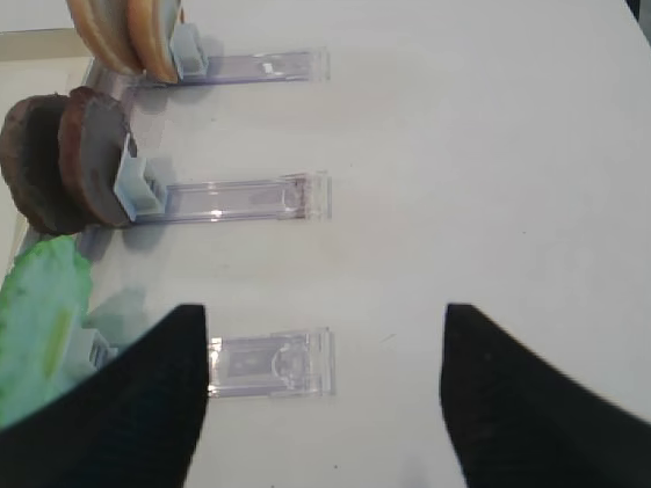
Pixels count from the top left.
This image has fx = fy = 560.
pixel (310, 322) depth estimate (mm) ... 354
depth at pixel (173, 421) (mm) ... 99
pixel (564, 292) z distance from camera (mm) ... 354
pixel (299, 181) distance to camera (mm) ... 418
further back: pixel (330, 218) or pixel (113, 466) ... pixel (330, 218)
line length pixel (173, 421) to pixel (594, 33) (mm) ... 516
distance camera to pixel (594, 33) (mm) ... 490
